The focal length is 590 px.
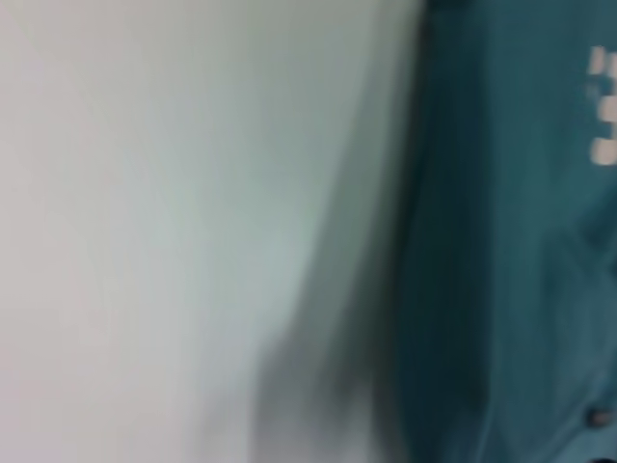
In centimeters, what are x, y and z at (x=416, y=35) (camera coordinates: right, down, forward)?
(3.8, -6.6, 19.5)

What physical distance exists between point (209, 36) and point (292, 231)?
2.29 inches

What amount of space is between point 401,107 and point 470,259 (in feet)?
0.186

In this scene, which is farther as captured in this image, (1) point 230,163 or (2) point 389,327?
(2) point 389,327

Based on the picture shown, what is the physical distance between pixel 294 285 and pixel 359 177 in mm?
41

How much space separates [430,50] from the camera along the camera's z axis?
200 mm

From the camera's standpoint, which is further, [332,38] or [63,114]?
[332,38]

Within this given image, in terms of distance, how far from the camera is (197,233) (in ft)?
0.486

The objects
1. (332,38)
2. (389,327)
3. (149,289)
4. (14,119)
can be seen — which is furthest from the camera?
(389,327)

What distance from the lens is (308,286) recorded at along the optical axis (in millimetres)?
179

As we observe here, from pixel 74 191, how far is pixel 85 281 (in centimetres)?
2.0

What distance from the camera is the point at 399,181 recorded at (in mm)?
202

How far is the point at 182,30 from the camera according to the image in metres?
0.137

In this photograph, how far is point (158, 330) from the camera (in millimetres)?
145

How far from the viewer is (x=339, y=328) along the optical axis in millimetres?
193

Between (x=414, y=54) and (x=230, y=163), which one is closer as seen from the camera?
(x=230, y=163)

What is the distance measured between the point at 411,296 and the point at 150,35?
0.412 feet

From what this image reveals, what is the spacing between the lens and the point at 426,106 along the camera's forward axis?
203 mm

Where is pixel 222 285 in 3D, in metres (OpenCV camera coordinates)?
(-0.021, 0.013, 0.156)

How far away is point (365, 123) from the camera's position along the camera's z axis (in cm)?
18.5

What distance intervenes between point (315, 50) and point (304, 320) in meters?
0.080

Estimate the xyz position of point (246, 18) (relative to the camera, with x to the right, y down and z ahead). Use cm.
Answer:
(-1.4, -5.4, 14.8)

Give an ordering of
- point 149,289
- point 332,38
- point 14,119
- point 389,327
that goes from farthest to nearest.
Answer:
1. point 389,327
2. point 332,38
3. point 149,289
4. point 14,119
